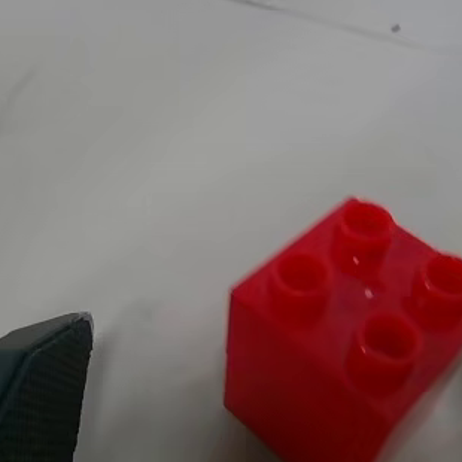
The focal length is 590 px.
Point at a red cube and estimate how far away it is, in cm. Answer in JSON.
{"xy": [350, 324], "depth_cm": 8.4}
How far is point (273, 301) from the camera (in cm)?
8.4
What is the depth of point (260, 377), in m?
0.092
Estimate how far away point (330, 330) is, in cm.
8.3
